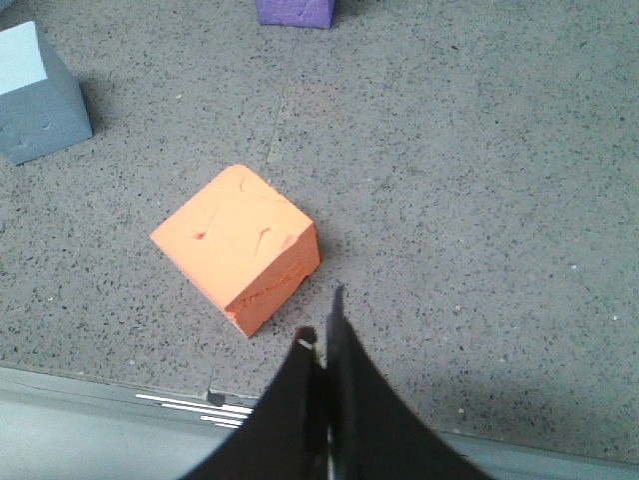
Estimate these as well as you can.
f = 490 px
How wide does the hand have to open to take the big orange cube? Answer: About 7.9 cm
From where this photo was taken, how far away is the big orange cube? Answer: About 25.0 cm
